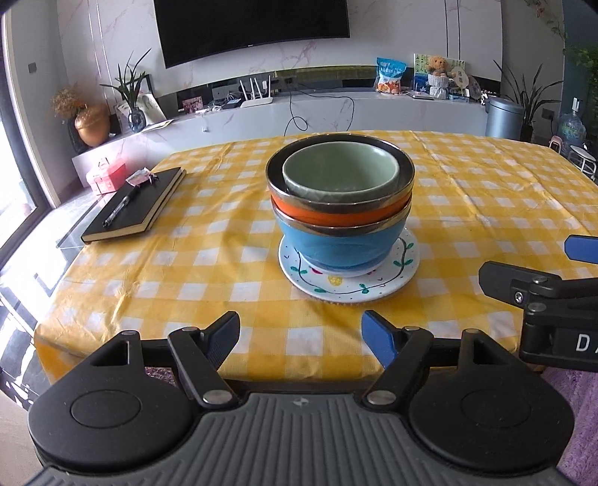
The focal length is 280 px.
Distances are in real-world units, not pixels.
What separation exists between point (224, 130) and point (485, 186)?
153.5cm

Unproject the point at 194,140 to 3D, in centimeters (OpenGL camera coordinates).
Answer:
(-67.4, 69.6, -159.6)

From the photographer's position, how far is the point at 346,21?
1.212 metres

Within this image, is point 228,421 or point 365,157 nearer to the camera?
point 228,421

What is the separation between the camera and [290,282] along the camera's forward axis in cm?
27.6

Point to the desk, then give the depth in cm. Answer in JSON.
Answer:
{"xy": [486, 194], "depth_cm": 37.1}

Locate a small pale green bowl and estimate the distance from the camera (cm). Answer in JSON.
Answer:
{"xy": [338, 174], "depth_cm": 25.1}

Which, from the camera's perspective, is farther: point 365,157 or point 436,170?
point 436,170

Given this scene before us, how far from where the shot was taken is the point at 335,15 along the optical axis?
1192 millimetres

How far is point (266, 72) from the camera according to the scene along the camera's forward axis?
5.032ft

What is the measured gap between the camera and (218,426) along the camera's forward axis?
0.049m

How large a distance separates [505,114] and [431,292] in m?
1.639

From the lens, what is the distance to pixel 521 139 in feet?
4.543

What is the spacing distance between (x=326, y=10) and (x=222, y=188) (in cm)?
150.0

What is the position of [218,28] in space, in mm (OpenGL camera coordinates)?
(-500, 1351, -1255)

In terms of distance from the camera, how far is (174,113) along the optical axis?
1723 millimetres

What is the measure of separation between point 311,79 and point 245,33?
53.6 cm

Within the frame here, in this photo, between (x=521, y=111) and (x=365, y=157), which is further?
(x=521, y=111)

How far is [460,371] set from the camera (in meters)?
0.064
